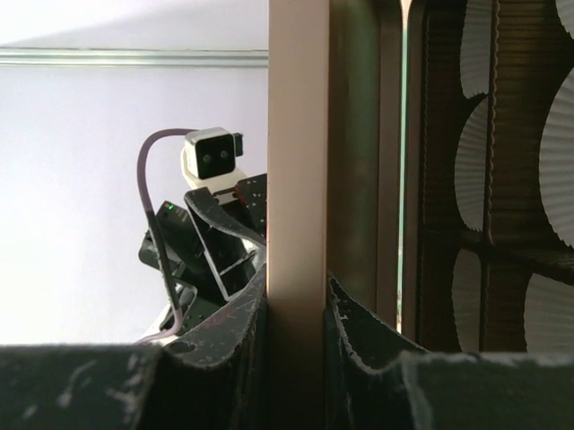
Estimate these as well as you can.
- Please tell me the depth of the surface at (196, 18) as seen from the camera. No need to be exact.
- 76 centimeters.
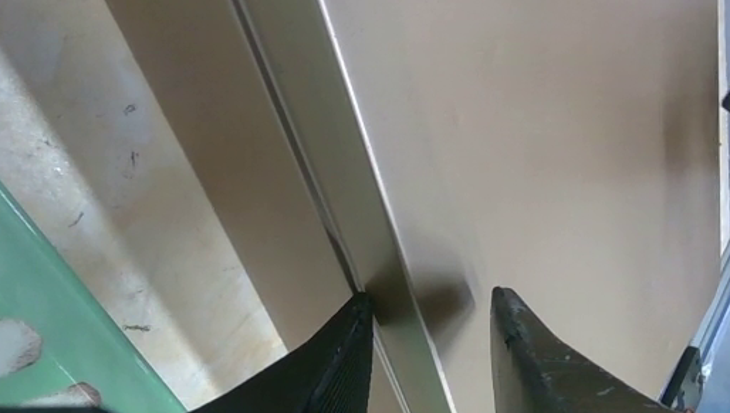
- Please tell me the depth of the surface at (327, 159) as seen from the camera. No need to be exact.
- 12 centimeters.
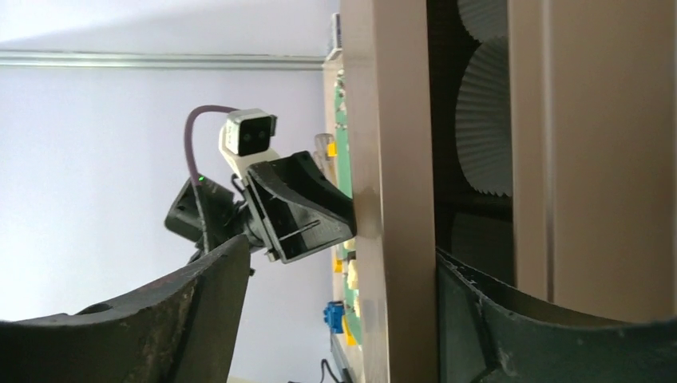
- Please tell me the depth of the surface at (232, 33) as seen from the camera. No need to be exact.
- 76 centimeters.
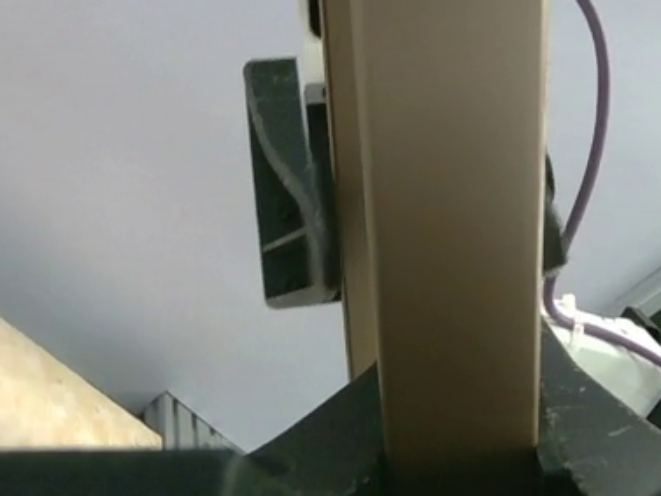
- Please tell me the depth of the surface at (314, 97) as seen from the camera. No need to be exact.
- 33 centimeters.
